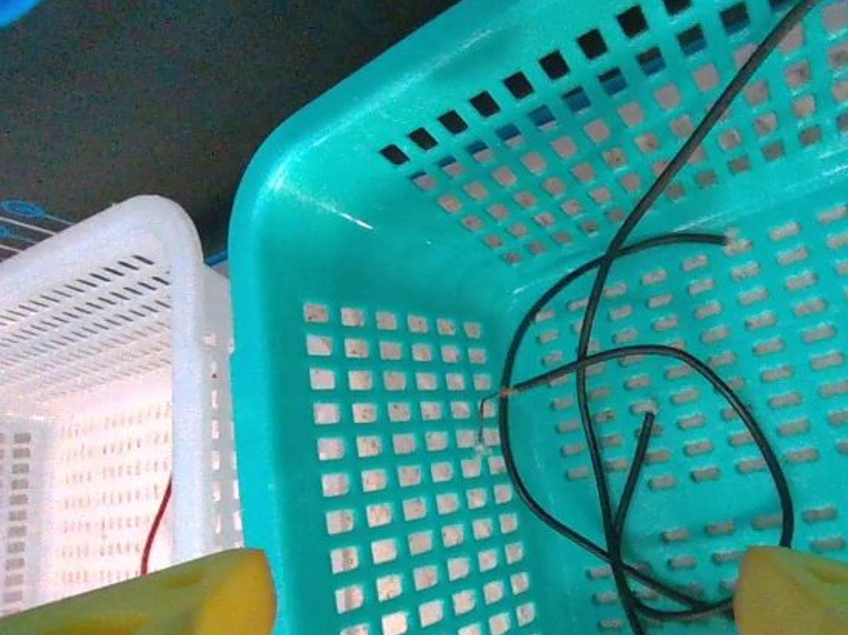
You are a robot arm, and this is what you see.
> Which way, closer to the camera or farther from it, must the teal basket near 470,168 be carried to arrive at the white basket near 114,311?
farther
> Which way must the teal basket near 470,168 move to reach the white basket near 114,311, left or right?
left
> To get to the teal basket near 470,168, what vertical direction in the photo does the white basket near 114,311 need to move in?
up
